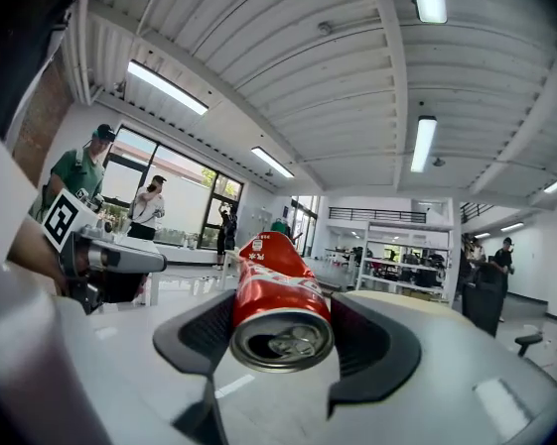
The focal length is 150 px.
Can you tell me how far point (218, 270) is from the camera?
11.399ft

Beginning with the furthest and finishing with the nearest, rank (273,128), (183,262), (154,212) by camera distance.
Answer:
1. (183,262)
2. (273,128)
3. (154,212)

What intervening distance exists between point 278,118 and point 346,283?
12.954ft

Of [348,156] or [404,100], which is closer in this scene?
[404,100]

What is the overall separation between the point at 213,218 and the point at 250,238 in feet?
3.775

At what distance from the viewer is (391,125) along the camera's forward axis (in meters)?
1.493

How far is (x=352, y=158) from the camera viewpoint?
8.285 feet

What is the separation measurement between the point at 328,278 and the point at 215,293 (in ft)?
9.454

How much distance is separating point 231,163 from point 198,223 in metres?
1.807

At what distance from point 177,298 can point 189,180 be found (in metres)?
2.742

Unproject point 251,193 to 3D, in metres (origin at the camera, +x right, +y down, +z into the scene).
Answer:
(-0.824, -0.880, 4.482)

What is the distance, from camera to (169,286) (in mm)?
1880

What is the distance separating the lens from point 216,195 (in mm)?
3918

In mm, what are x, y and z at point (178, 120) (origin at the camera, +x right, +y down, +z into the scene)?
(-1954, -1949, 2232)

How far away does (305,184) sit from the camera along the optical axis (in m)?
4.455

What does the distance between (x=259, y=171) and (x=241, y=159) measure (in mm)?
746

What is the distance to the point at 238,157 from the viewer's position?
347.4 cm

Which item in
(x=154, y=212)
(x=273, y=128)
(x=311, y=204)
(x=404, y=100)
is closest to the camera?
(x=404, y=100)

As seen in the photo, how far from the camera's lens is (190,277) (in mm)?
2529

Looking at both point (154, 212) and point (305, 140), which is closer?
point (154, 212)

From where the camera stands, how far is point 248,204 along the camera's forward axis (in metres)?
4.427

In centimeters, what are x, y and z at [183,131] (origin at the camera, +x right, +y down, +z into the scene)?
(-205.0, -192.6, 258.3)
